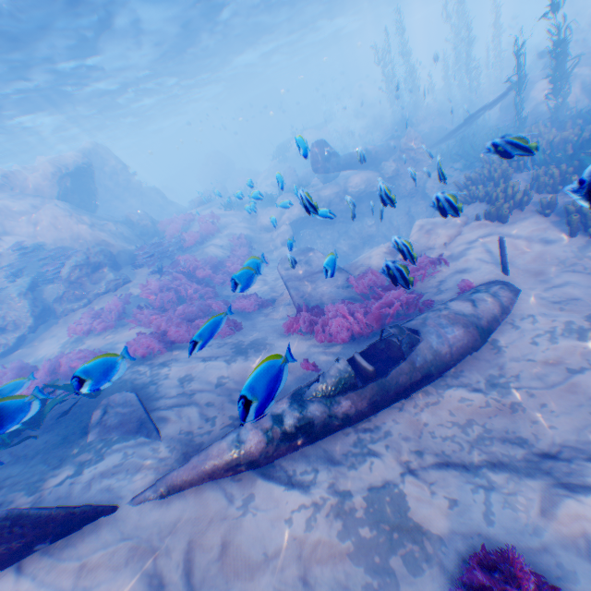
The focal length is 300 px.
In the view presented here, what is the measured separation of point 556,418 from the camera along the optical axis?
4523mm

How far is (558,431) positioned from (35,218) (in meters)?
21.7

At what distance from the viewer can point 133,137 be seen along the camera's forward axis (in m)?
48.6

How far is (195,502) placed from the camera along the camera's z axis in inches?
167

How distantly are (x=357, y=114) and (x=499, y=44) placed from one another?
25686 millimetres

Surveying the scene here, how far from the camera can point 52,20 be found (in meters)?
13.3

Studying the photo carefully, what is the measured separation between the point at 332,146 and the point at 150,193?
19463mm

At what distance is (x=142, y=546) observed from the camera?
12.5 ft

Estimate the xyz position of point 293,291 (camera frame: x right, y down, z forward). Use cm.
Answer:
(-8, -14, 977)

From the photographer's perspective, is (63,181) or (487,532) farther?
(63,181)

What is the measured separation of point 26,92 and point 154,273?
635 inches

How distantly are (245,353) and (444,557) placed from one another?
5.53 metres

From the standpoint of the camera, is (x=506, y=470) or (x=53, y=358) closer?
(x=506, y=470)

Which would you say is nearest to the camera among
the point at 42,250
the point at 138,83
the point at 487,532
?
the point at 487,532

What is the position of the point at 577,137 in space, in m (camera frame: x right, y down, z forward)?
(9.38, -5.27, 9.83)

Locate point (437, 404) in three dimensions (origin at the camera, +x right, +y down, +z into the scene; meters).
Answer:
(2.52, 1.95, 5.25)

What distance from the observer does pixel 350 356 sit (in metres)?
5.89

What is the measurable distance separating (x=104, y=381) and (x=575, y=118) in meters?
16.6

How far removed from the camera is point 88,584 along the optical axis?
3484mm

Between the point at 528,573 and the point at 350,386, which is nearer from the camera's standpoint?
the point at 528,573

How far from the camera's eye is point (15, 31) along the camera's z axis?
12953 mm

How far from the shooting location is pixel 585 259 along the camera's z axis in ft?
22.6

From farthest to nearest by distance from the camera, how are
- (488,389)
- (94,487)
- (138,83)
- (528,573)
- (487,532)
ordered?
(138,83), (488,389), (94,487), (487,532), (528,573)
